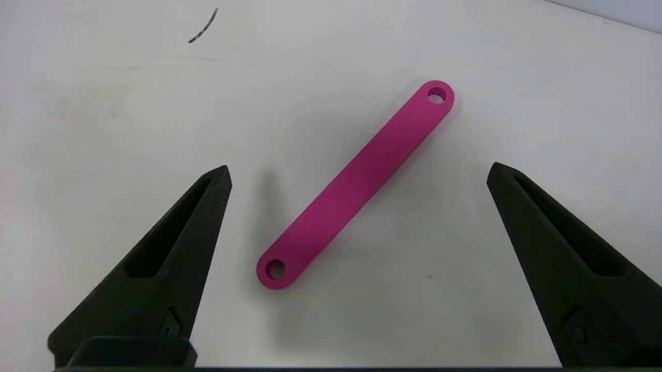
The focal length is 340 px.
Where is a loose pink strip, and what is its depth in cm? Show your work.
Location: (356, 184)
Edge pixels: (262, 284), (448, 85)
Apparent span = √((448 − 262)² + (284 − 85)²) = 272 px
Actual span ≈ 12.6 cm
Depth = focal length × actual span / apparent span = 340 × 12.6 / 272 = 15.8 cm
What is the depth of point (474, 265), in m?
0.148
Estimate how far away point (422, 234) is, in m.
0.153
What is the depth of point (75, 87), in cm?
18.6
